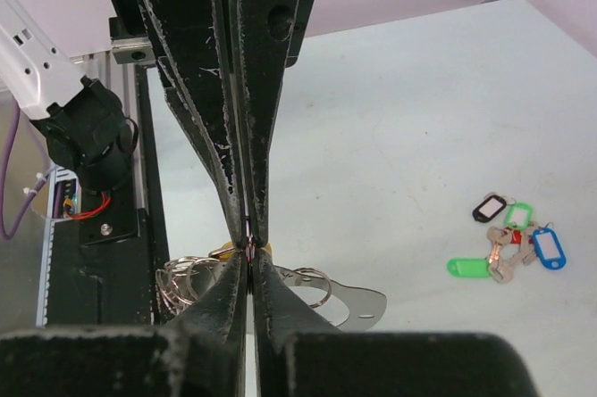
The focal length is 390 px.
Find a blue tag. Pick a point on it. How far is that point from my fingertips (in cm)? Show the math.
Where the fingertips would meet: pixel (251, 260), depth ≈ 14.9 cm
Blue tag: pixel (550, 253), depth ≈ 41.8 cm
Forward = object depth - fingertip depth = 41.8 - 14.9 = 26.9 cm
Right of the fingertips ≈ 32.9 cm
Down from the fingertips ≈ 2.5 cm
Distance = √(forward² + right² + down²) = √(26.9² + 32.9² + 2.5²) = 42.6 cm
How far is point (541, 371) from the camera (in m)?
0.363
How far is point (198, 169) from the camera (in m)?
0.529
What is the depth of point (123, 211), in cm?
48.4
